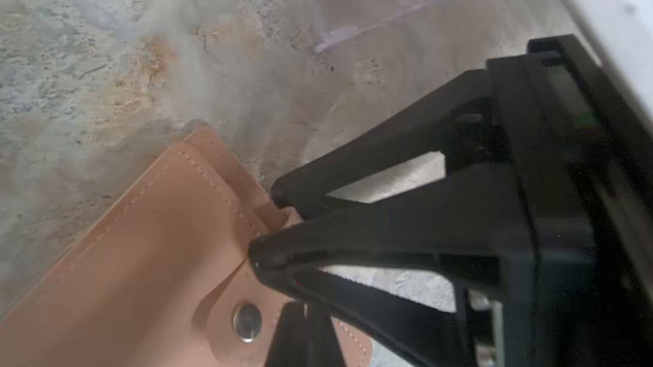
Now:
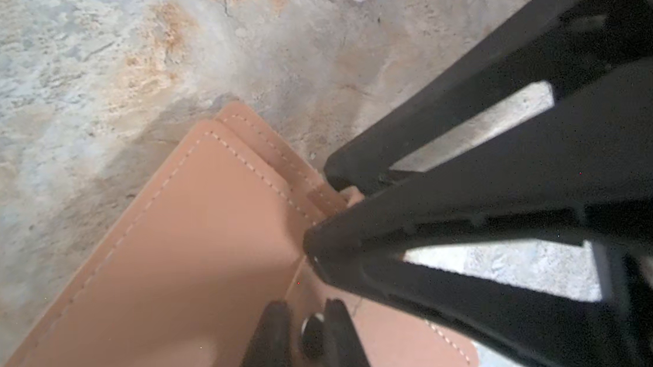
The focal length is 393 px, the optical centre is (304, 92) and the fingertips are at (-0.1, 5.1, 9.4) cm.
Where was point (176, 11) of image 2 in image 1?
[162, 43]
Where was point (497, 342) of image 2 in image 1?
[383, 337]
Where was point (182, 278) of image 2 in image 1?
[142, 267]
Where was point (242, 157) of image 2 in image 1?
[206, 175]
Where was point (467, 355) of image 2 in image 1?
[364, 347]
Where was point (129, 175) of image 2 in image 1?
[107, 179]
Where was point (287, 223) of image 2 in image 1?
[236, 231]
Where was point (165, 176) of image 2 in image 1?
[143, 185]
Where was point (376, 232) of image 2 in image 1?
[305, 250]
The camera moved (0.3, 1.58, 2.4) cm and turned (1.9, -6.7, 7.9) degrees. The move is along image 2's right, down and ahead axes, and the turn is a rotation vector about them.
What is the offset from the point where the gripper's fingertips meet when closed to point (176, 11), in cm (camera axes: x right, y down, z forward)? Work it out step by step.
In image 1: (162, 43)
Lens distortion: small
Without the rotation = (162, 43) rotated by (-1.9, 6.7, -7.9) degrees = (208, 74)
Shift in y = 74 - 11 = 63 px
Pixels from centre = 74 - 92 = -18 px
Depth = (focal length * move down - pixels from centre * move ahead) / shift = (393 * 1.58 - (-18) * 2.4) / 63 = (620.94 - (-43.2)) / 63 = 664.14 / 63 = 10.5 cm
Right of the camera ~ -3.4 cm
Down from the camera ~ -2.0 cm
Offset = (right, down, depth) - fingertips = (-3.4, -2.0, 10.5) - (-0.1, 5.1, 9.4) = (-3.3, -7.1, 1.1) cm
Between the fingers? no
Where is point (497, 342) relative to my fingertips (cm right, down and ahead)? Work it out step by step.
In image 1: (383, 337)
Lens distortion: small, but non-square pixels can throw off triangulation
Depth ~ 8.1 cm
Right of the camera ~ 4.0 cm
Down from the camera ~ 4.8 cm
Offset = (right, down, depth) - fingertips = (4.0, 4.8, 8.1) - (-0.1, 5.1, 9.4) = (4.1, -0.3, -1.3) cm
Between the fingers? maybe
